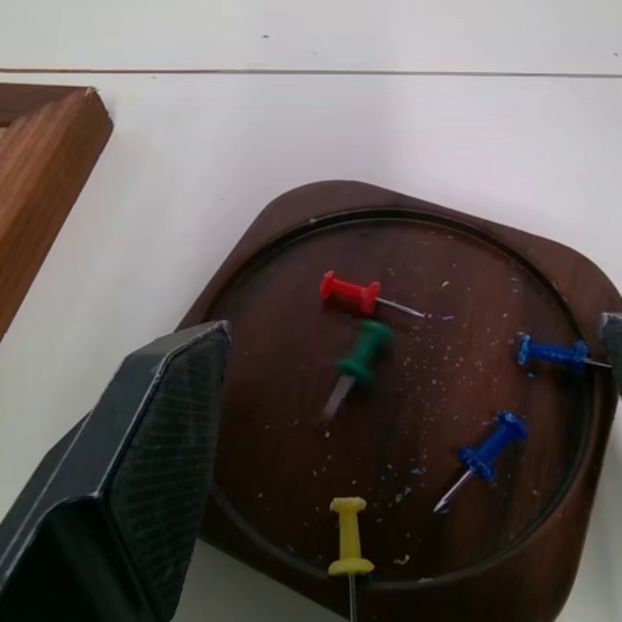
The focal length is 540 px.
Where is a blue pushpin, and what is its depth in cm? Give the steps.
Position in the image: (479, 461)
Opposite edges: (438, 501), (522, 423)
Span in the image = sqrt((522 - 438)**2 + (501 - 423)**2) = 115 px
Real span ~ 2.5 cm
Depth = focal length * real span / span in the image = 540 * 2.5 / 115 = 11.7 cm
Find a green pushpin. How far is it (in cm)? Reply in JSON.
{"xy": [355, 369], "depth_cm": 12.3}
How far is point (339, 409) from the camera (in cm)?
12.0
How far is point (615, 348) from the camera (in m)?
0.10
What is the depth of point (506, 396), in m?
0.12
